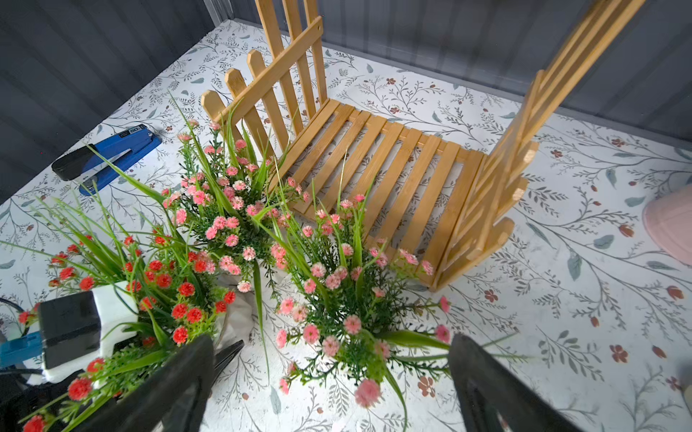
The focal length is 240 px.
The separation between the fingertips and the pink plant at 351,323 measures 52mm.
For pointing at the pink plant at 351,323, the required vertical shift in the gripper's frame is down.
